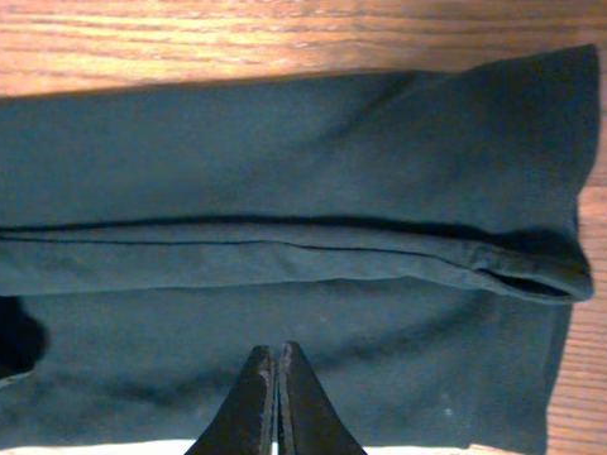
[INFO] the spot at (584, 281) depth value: 17.8 cm.
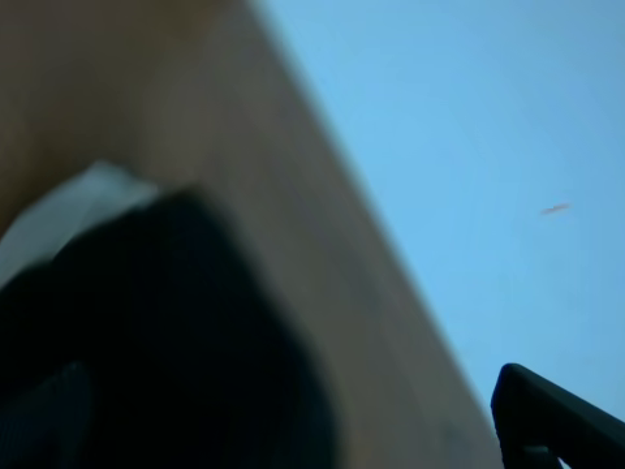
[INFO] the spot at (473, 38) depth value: 38.5 cm.
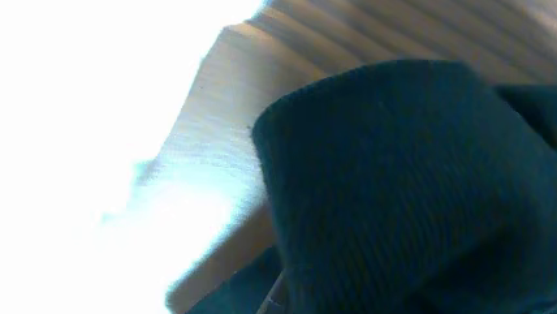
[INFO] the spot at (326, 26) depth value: 17.8 cm.
